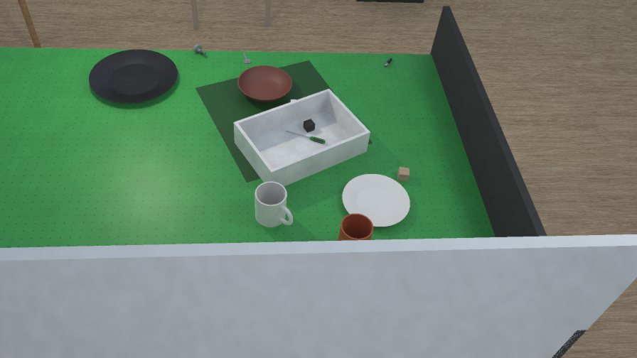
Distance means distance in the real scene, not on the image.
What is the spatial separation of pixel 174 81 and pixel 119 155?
30.6cm

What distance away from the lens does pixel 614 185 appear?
8.073 ft

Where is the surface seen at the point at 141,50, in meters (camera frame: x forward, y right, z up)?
(1.735, -0.546, 0.395)

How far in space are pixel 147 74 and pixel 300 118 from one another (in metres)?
0.49

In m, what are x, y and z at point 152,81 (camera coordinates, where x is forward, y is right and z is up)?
(1.665, -0.490, 0.289)

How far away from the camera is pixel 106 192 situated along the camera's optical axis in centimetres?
138.2

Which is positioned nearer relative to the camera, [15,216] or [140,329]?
[140,329]

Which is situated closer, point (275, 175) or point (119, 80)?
point (275, 175)

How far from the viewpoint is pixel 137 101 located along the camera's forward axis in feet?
5.20

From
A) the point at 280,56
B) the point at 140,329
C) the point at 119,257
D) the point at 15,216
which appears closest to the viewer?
the point at 119,257

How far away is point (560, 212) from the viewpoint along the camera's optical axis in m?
2.33

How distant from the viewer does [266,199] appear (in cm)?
138.2

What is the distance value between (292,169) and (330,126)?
24.6 centimetres

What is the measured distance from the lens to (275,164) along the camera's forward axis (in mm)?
1484

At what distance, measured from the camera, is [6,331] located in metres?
0.87

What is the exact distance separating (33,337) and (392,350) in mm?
609

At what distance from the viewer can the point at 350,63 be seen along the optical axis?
71.06 inches

